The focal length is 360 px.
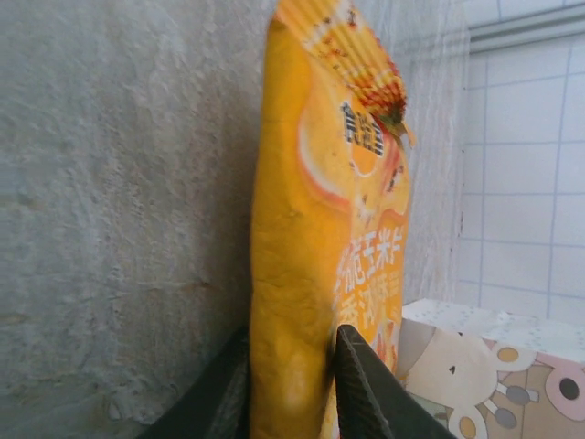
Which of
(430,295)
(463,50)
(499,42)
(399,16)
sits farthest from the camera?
(499,42)

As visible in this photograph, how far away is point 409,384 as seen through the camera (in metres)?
0.187

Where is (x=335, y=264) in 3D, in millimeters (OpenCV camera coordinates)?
(10, 9, 77)

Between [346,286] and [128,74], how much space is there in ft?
0.236

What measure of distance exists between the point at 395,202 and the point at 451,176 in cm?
29.8

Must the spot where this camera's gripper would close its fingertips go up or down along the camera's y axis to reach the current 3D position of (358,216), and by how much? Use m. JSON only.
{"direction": "up", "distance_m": 0.034}

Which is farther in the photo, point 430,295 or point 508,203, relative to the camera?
point 508,203

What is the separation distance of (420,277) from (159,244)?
25.4 cm

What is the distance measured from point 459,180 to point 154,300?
0.455m

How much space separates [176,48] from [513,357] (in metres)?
0.189

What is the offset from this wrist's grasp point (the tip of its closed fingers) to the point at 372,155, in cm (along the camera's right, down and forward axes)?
(2.2, -5.2, 0.8)

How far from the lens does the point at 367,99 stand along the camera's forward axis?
0.099 m

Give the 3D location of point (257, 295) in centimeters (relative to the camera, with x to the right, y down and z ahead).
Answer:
(-0.7, 1.5, 7.1)

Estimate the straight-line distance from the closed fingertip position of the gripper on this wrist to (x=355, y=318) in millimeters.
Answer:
21

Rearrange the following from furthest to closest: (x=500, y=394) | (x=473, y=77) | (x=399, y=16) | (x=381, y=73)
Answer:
1. (x=473, y=77)
2. (x=399, y=16)
3. (x=500, y=394)
4. (x=381, y=73)

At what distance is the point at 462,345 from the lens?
0.180 metres

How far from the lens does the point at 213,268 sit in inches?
3.40

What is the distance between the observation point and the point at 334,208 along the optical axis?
7.6 centimetres

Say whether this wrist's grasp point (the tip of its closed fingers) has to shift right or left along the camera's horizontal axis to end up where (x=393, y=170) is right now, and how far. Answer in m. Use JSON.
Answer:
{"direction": "right", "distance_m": 0.034}

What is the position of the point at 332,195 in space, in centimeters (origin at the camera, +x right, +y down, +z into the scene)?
(0.9, -0.5, 7.5)

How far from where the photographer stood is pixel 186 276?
0.260 feet

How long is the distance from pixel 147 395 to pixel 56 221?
0.039 meters

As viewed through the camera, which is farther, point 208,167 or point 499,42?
point 499,42

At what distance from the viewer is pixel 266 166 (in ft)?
0.222

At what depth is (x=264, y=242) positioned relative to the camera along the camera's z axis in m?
0.069

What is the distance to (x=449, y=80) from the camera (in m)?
0.361
